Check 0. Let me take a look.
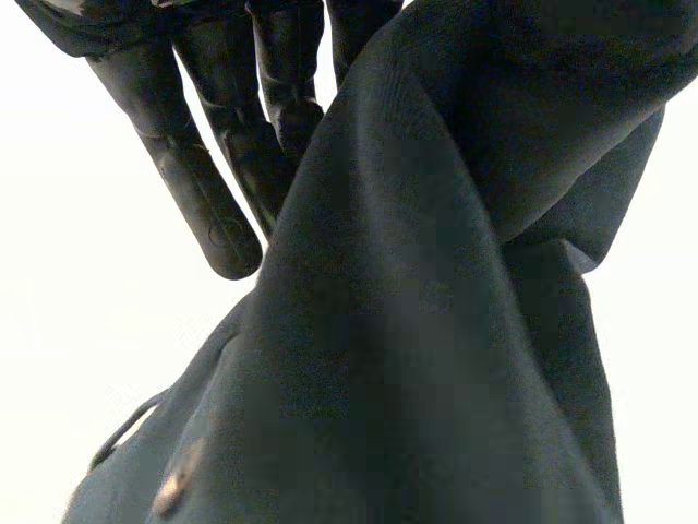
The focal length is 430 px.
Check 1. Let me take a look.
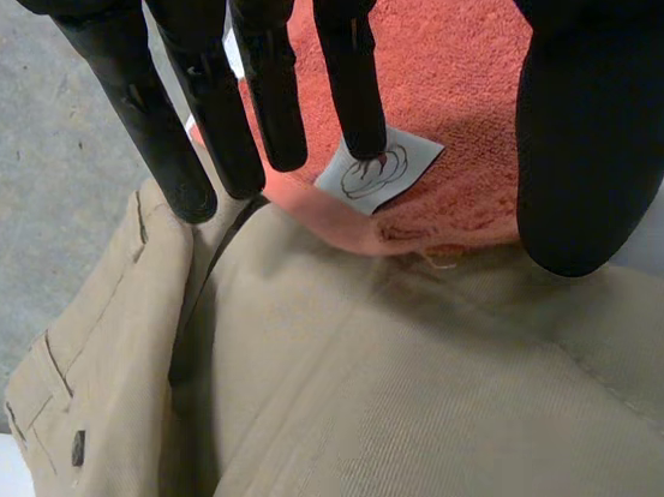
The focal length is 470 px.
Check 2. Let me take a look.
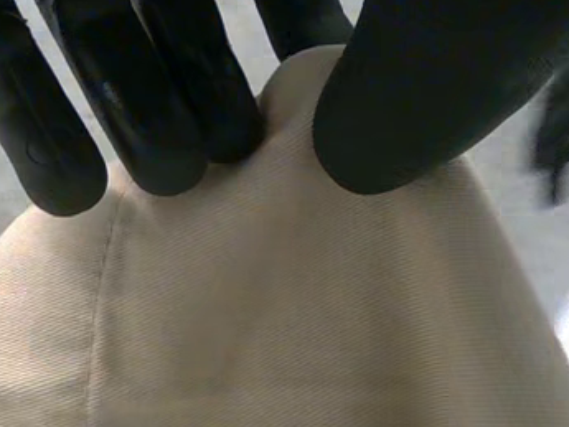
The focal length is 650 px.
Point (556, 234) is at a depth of 90.6 cm.
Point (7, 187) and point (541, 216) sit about 68.8 cm from each other.
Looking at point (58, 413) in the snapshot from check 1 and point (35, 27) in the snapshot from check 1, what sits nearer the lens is point (58, 413) in the snapshot from check 1.
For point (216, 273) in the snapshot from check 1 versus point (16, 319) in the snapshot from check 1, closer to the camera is point (216, 273) in the snapshot from check 1.
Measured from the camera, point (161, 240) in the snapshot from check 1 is 22.2 cm away.
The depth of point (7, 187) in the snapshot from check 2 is 66.5 cm.
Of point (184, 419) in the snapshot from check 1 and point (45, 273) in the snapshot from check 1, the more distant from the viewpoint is point (45, 273) in the snapshot from check 1.
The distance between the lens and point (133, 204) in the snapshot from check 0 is 59.0 cm.
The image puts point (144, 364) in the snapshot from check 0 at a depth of 55.9 cm.
